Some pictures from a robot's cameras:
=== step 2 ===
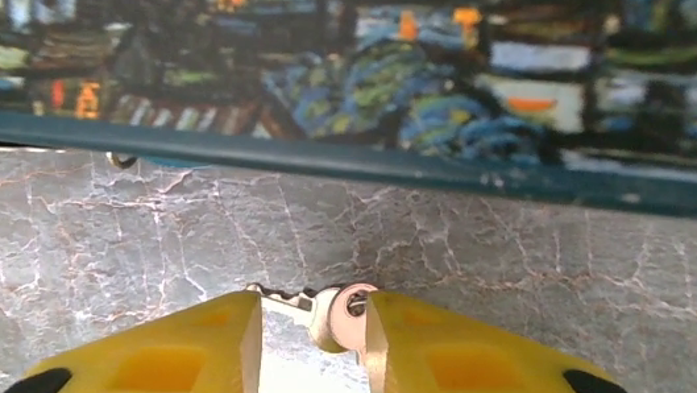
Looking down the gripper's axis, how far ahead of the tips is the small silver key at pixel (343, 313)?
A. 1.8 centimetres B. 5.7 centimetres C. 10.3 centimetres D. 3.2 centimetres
A
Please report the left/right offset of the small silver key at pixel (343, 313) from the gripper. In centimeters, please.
right: 0.6 centimetres
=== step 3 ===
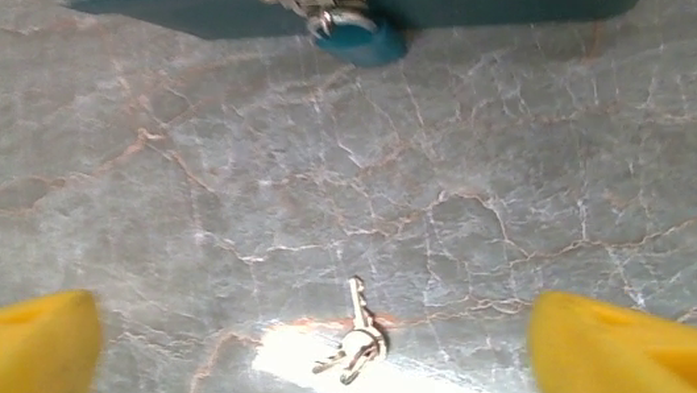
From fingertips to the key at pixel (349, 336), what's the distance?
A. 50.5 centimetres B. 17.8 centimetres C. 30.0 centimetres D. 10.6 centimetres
D
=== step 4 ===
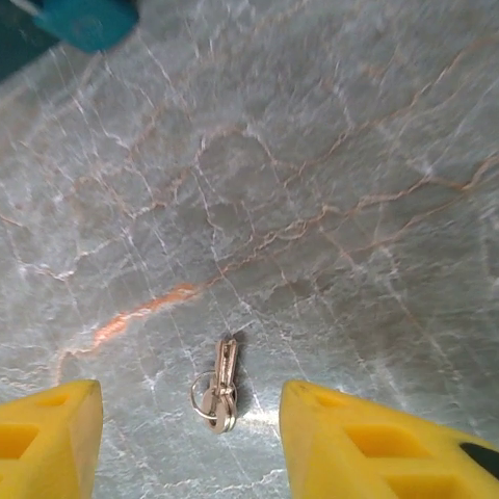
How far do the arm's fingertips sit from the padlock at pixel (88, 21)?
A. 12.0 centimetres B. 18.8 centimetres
A
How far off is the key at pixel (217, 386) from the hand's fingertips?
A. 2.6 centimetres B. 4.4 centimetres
B
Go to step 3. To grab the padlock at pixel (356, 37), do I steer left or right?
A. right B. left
A
